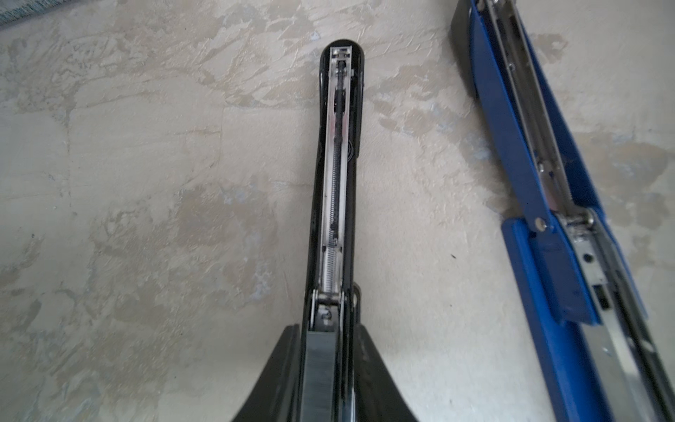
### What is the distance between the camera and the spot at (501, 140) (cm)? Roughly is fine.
13 cm

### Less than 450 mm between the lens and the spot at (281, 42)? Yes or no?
yes

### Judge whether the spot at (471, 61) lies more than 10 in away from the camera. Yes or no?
no

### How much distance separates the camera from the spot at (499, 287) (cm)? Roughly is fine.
13 cm

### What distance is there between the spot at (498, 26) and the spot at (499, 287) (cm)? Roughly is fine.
14 cm

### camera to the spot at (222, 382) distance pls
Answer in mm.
140 mm

